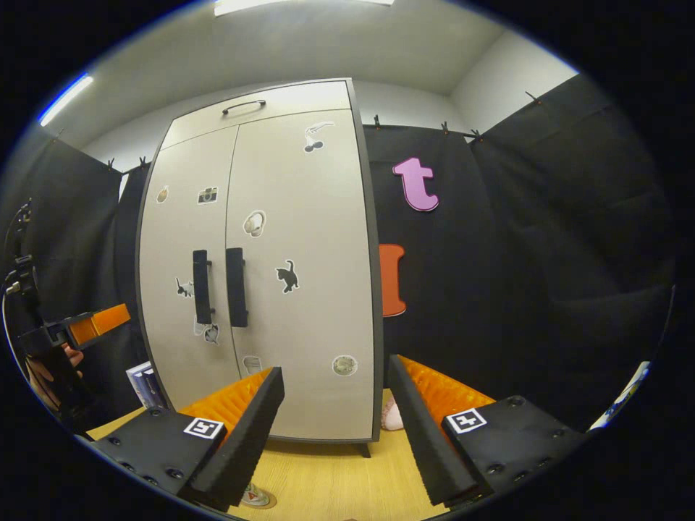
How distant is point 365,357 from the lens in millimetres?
369

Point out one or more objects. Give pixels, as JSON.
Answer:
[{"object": "round coaster", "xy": [255, 497]}]

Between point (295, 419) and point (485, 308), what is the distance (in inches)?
35.39

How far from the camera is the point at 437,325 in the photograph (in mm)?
909

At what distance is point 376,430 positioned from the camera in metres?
0.371

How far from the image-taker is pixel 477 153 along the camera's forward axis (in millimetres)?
971

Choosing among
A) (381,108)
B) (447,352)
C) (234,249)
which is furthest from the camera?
(381,108)

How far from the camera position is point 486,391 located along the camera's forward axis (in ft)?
2.754

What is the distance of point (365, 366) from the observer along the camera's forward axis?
36.9cm

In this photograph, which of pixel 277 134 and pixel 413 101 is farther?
pixel 413 101

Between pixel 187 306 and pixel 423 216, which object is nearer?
pixel 187 306

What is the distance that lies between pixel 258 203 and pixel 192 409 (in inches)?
14.99

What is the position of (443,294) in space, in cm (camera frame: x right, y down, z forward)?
(40.8, 15.8, 91.5)

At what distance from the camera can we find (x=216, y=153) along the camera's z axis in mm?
401

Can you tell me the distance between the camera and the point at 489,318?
2.882 ft

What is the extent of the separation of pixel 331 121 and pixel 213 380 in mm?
665

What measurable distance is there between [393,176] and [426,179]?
0.514 feet

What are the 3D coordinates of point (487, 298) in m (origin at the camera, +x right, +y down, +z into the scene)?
(0.629, 0.186, 0.889)
